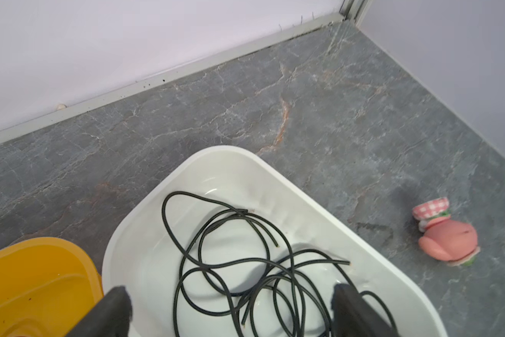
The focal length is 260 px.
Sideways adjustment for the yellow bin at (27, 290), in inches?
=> 7 to the left
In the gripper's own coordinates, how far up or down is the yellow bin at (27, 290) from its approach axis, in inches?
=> 5 down
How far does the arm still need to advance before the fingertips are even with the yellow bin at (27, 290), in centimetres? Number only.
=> 10
